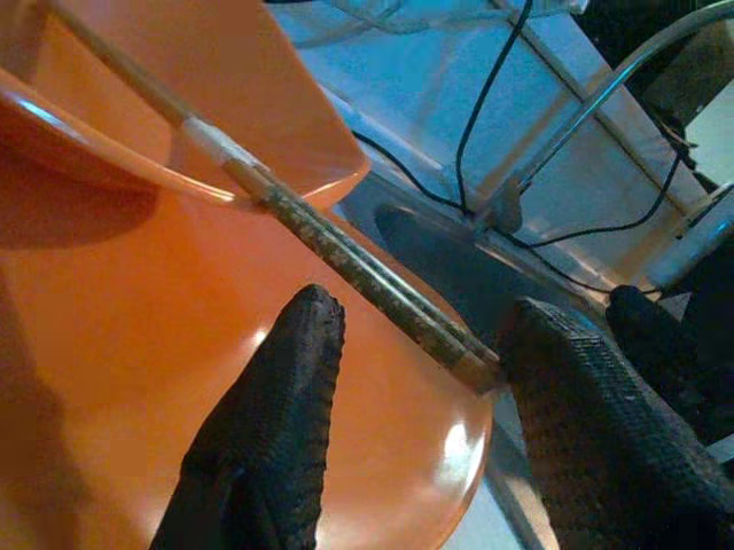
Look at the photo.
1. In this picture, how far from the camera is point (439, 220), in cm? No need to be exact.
51 cm
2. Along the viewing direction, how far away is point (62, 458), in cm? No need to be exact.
10 cm
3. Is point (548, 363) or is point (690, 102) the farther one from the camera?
point (690, 102)
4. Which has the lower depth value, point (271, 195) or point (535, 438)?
point (535, 438)
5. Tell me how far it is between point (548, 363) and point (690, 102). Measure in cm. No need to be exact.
74 cm
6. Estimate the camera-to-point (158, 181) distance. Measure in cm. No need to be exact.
11 cm
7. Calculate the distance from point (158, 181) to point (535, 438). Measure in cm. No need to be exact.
9 cm
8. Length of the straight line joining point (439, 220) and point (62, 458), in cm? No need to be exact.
44 cm
